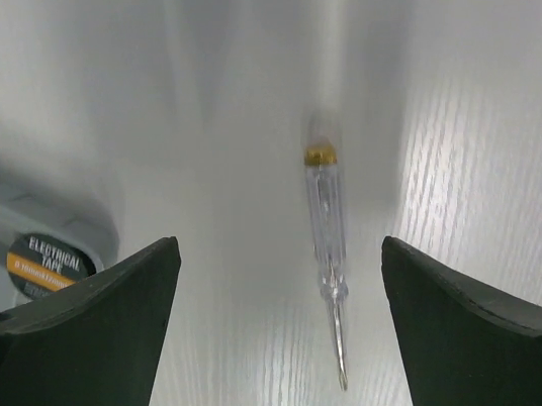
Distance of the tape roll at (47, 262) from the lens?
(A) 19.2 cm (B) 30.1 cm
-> A
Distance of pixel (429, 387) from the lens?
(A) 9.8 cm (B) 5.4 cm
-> A
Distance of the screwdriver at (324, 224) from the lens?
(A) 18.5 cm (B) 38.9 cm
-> A
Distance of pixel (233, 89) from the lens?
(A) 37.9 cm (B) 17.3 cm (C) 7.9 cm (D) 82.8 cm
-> B
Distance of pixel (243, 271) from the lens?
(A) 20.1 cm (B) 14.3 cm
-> A
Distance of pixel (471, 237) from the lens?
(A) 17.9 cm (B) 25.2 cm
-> A
